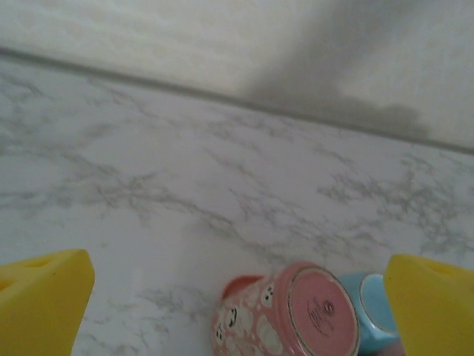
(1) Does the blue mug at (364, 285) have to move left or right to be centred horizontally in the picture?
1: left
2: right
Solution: 1
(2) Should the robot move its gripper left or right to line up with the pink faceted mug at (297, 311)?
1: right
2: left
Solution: 1
